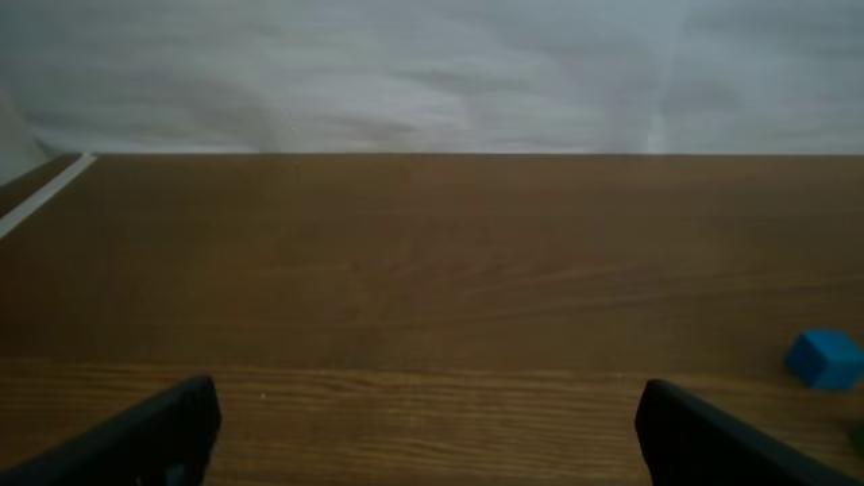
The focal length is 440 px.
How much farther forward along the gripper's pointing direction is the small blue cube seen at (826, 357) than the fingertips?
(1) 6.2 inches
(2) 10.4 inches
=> 1
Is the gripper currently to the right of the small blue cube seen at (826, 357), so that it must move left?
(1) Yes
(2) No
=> 2
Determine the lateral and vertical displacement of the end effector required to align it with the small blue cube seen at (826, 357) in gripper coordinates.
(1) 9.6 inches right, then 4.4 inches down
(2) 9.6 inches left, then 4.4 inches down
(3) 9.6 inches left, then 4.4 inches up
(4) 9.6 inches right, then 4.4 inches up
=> 1
